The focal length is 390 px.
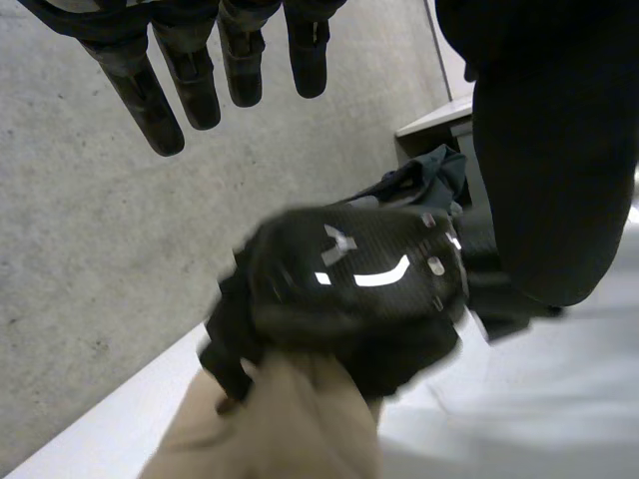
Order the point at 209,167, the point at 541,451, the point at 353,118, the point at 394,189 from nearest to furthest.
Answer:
the point at 541,451, the point at 394,189, the point at 209,167, the point at 353,118

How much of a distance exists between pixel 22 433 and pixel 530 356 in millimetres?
621

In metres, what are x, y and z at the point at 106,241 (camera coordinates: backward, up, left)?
(-0.633, 0.002, 0.348)

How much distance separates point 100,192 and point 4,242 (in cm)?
15.5

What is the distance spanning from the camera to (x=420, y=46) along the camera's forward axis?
218.6 centimetres

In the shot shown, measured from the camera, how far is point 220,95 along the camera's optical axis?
2.891 ft

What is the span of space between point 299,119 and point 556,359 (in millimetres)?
947

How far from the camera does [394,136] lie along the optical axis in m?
1.694

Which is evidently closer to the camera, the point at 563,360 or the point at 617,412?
the point at 617,412

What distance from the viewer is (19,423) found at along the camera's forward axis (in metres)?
0.509

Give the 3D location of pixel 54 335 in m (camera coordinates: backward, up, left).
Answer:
(-0.555, -0.133, 0.380)

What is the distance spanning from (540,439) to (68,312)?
0.607 meters

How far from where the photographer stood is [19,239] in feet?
1.760

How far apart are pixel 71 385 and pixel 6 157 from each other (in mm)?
335

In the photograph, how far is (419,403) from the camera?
349mm

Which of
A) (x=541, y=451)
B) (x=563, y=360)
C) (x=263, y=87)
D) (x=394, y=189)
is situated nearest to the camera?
(x=541, y=451)

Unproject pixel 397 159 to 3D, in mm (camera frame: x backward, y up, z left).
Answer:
(-1692, 362, -334)

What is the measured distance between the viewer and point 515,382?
0.334 meters

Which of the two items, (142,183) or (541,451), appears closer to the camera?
(541,451)

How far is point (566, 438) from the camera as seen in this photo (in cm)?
27.1

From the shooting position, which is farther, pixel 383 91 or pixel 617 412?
pixel 383 91

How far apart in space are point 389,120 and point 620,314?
143.8cm

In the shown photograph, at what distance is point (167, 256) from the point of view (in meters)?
0.720
